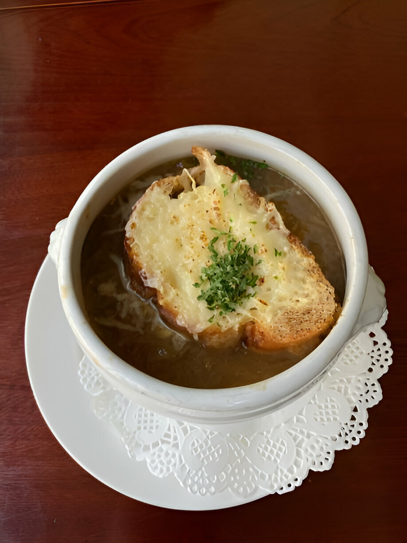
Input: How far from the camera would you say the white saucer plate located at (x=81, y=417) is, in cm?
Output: The camera is separated from the white saucer plate located at (x=81, y=417) by 33.6 cm.
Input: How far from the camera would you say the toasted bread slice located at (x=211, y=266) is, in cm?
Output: The camera is separated from the toasted bread slice located at (x=211, y=266) by 29.8 cm.
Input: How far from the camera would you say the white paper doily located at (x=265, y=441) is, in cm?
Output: The camera is separated from the white paper doily located at (x=265, y=441) by 32.5 cm.
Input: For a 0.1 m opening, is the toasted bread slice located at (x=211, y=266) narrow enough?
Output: yes
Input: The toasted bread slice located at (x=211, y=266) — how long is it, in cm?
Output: A ruler laid along the toasted bread slice located at (x=211, y=266) would read about 9.6 cm.
